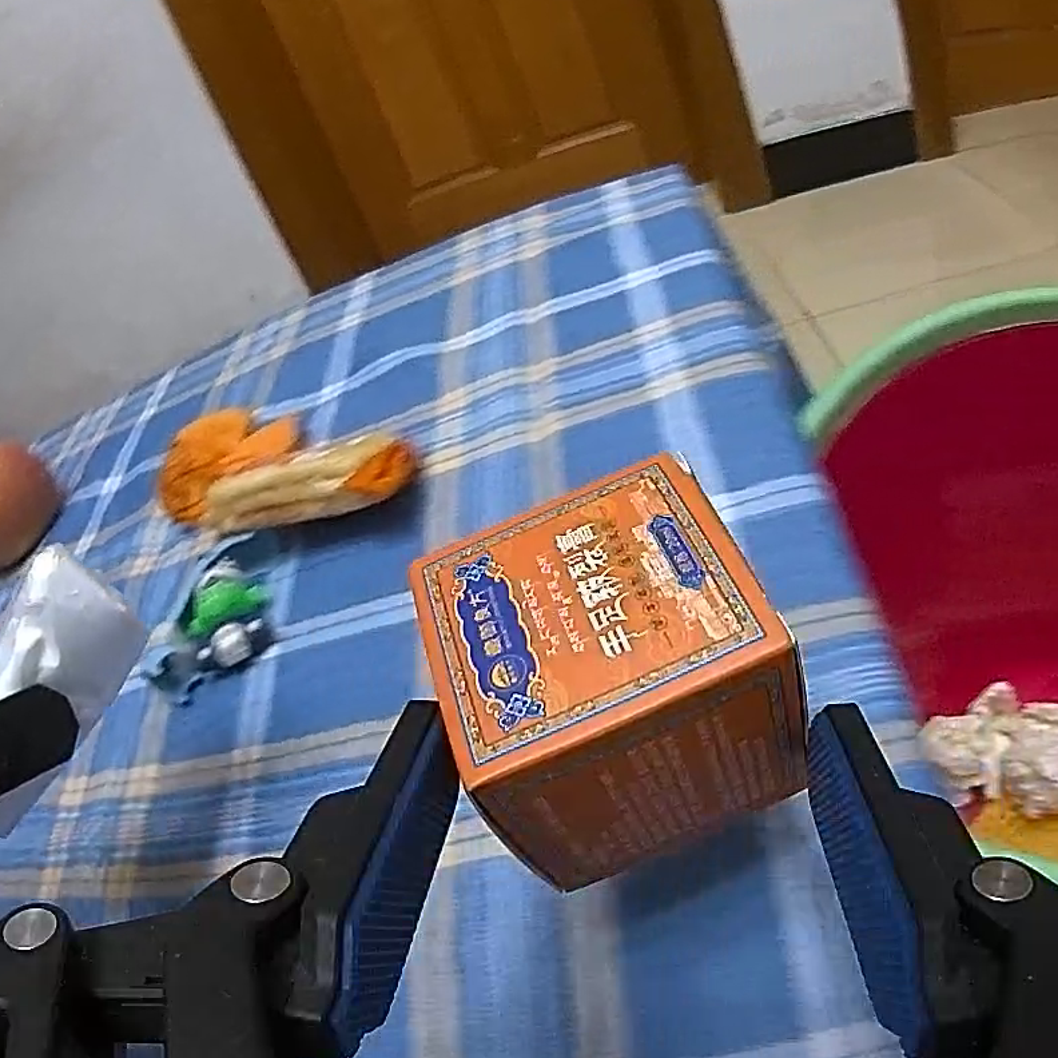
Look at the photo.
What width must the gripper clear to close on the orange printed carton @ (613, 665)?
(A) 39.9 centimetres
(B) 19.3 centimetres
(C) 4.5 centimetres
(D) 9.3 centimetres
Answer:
(C)
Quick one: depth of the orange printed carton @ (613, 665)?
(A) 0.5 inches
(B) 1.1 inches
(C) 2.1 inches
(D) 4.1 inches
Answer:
(D)
